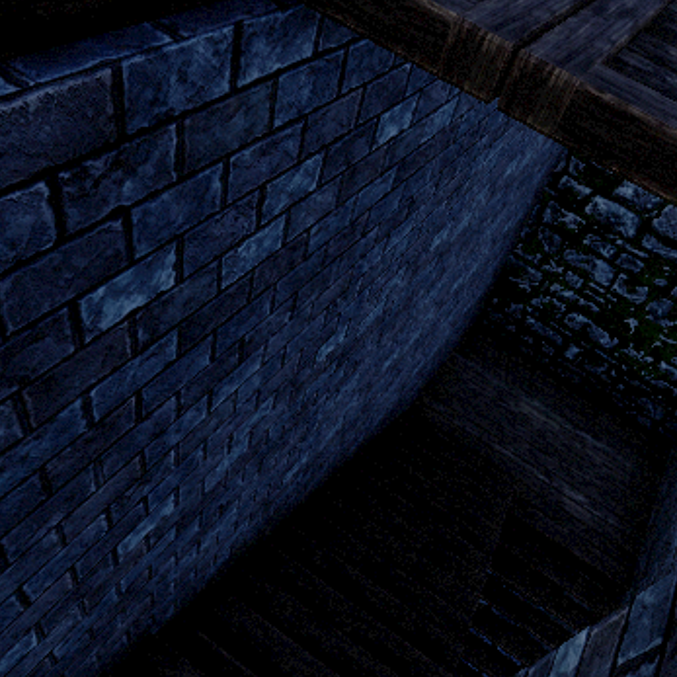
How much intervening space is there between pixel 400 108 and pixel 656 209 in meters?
6.98

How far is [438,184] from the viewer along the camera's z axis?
154 inches

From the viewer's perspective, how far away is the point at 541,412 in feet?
33.2

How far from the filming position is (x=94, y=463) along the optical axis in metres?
2.16

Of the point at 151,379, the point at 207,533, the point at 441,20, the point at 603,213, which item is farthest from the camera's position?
the point at 603,213

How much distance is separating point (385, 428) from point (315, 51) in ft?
22.6

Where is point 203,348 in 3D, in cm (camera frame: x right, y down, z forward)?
(-49, 4, 238)

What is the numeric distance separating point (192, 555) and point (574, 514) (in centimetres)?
689

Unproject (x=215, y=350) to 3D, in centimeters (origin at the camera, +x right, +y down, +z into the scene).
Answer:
(-47, 5, 248)

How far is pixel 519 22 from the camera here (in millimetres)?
1554

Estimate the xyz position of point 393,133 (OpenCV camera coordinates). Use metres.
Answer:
(0.25, -0.91, 2.80)

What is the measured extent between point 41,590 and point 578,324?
9.23 m

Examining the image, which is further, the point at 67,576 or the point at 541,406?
the point at 541,406

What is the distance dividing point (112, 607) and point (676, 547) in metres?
7.24

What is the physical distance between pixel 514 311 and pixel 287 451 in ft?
23.5

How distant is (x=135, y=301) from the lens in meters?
1.84

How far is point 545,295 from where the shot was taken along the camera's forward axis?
1006cm

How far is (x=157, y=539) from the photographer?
311cm

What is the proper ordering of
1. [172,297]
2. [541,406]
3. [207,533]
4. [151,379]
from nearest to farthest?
1. [172,297]
2. [151,379]
3. [207,533]
4. [541,406]

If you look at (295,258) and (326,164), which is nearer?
(326,164)

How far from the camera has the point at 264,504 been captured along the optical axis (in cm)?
470

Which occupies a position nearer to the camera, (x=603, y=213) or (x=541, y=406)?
(x=603, y=213)

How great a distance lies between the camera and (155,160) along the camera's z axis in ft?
5.20
